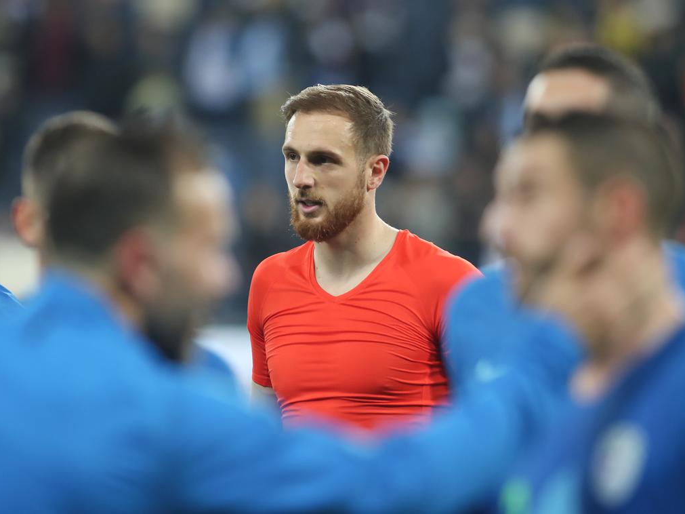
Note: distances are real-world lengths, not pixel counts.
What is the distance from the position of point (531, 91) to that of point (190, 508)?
11.1 ft

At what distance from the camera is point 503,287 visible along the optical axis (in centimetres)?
748

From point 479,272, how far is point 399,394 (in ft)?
2.30

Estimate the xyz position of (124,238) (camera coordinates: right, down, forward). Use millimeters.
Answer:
(-483, -41, 5000)

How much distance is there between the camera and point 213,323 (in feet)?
82.4

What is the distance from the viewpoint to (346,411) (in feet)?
30.8

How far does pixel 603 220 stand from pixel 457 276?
4.79 meters

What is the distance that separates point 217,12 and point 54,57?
92.3 inches

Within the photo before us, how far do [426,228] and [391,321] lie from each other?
18164 millimetres

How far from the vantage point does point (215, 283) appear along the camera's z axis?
16.8ft

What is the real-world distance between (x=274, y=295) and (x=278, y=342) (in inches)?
12.9

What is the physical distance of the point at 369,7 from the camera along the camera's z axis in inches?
1216

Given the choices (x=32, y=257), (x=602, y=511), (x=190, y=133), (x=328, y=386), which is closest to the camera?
(x=602, y=511)

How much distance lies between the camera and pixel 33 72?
3150 cm

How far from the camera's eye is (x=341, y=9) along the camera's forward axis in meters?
30.8

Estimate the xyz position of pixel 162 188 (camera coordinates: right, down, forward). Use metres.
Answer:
(-0.40, -0.15, 5.05)

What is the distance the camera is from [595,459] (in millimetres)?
4808

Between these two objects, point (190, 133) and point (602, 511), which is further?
point (190, 133)

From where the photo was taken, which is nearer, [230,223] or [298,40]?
[230,223]

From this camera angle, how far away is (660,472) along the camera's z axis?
4.56 metres

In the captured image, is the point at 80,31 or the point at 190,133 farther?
the point at 80,31

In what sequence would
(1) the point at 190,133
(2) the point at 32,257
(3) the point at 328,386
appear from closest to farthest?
1. (1) the point at 190,133
2. (3) the point at 328,386
3. (2) the point at 32,257

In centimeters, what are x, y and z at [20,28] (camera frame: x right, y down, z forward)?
(-447, -317, 3135)
